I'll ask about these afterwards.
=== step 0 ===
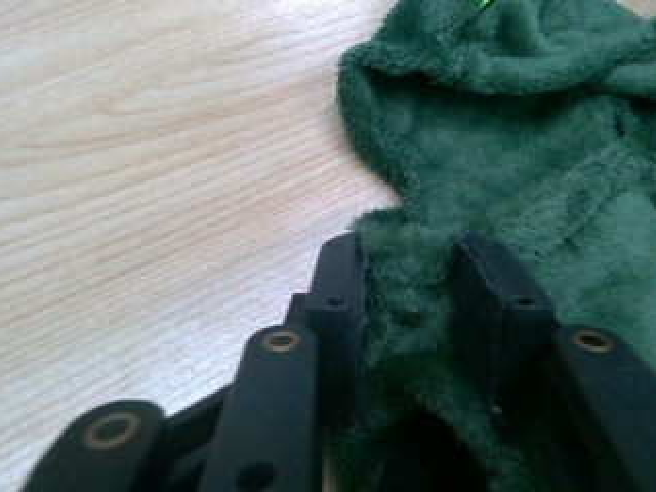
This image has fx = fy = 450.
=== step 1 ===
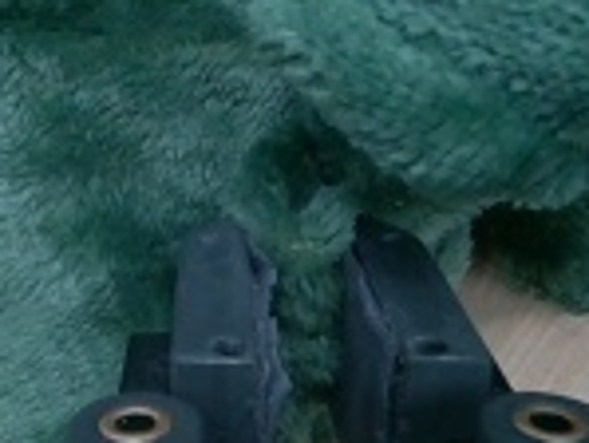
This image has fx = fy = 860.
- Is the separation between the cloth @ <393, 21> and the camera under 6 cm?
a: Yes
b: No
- b
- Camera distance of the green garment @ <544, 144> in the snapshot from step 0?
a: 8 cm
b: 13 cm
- b
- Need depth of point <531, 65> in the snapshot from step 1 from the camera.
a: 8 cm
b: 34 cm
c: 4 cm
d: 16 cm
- a
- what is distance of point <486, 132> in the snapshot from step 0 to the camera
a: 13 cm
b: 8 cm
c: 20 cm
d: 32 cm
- a
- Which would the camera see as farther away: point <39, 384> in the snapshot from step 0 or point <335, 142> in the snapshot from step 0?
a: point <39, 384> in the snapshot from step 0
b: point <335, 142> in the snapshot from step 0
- b
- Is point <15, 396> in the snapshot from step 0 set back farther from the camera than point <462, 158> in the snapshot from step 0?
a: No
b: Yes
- a
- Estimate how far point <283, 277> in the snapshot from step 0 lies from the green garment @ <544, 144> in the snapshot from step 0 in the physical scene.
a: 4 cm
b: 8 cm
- b
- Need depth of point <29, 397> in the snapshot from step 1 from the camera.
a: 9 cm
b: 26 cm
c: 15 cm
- a
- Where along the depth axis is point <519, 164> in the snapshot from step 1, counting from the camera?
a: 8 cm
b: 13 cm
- a
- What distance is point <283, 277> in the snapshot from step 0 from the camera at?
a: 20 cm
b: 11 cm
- b
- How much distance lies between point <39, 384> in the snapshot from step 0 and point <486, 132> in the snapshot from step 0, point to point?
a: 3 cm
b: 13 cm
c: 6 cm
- b
